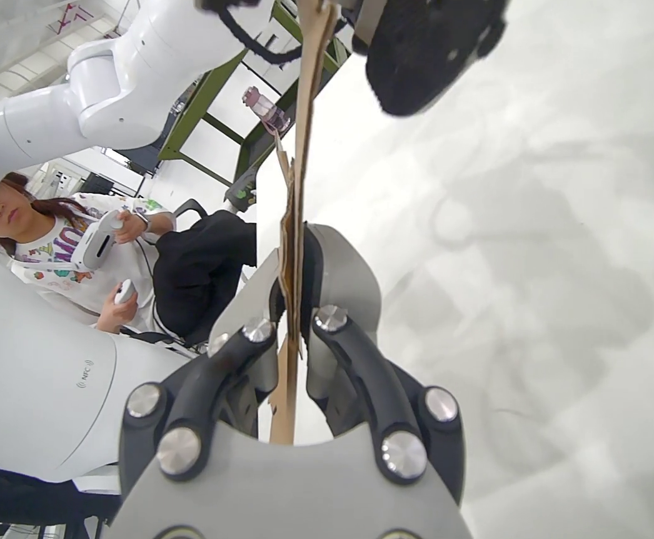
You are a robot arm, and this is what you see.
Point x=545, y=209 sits 23.1 cm from the camera.
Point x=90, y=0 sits 418.7 cm from the camera.
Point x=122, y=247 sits 85.2 cm from the camera.
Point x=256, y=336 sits 8.2 cm from the camera.
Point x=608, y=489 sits 16.3 cm from the camera.
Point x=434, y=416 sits 7.0 cm from the camera.
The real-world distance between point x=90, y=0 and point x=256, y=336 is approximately 746.4 cm.
